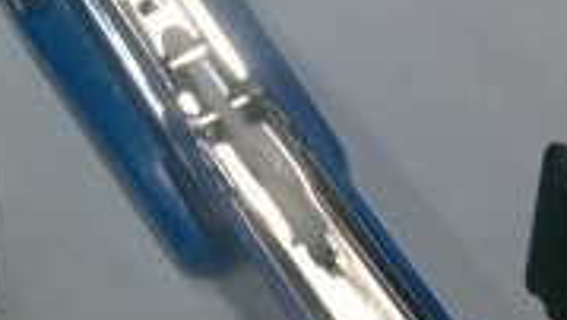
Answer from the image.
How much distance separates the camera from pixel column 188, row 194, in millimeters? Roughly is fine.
158

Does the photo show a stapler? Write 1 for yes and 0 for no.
1

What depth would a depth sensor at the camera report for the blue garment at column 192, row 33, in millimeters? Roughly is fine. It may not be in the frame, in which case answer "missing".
missing

